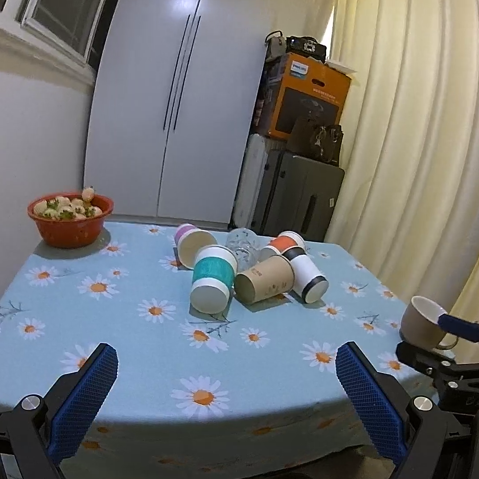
Which direction would be a mistaken instruction for sliding from the beige mug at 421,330 over to the brown paper cup at 270,278 in this image, right or left? Return JSON.
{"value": "right"}
If a bug swapped left and right in a detector, which object would it wrongly call the right one, the beige mug or the brown paper cup at 270,278? Return JSON.
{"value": "the brown paper cup"}
